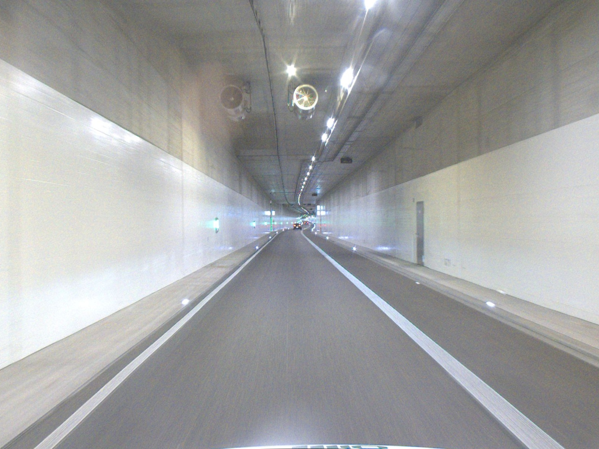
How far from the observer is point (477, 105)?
1478cm

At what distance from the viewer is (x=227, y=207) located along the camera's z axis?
2806 centimetres

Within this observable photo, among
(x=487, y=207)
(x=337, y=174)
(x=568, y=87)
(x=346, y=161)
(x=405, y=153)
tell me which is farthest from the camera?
(x=337, y=174)

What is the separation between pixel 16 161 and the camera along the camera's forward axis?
21.1 feet

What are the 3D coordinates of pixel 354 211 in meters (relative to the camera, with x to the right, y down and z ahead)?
(3.93, -0.88, 43.26)

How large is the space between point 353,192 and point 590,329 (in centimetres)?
3542

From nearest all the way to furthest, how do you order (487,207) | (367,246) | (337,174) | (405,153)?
(487,207), (405,153), (367,246), (337,174)

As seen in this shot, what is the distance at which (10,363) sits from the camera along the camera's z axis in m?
6.27

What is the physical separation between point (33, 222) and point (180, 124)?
32.2ft

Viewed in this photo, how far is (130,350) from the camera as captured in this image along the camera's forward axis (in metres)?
7.34

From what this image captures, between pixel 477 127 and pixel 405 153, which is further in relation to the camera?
pixel 405 153

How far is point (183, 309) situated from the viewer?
10.7 m

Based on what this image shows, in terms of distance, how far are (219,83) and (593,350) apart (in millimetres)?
15259

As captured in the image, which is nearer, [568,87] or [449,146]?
[568,87]

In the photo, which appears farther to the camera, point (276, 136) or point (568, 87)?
point (276, 136)

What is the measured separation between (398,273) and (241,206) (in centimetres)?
1884

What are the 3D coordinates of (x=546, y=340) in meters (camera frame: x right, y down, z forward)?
(3.33, 1.49, 8.12)

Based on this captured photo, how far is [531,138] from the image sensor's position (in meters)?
11.6

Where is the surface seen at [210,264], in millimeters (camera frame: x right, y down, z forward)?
(-3162, 1369, 21576)

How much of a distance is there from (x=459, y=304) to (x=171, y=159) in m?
7.53

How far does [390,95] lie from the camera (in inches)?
663

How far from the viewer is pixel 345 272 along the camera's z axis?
62.7 feet

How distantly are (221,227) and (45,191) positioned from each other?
1813 centimetres
